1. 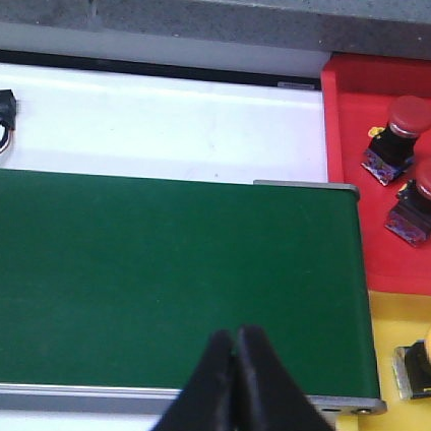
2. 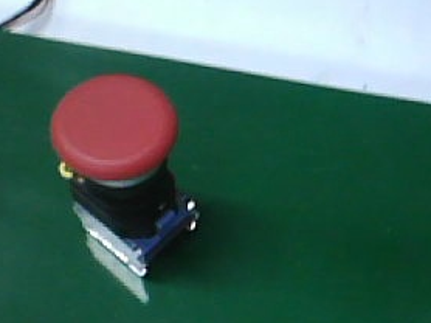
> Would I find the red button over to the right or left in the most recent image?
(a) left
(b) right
a
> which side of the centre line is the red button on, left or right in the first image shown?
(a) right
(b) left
a
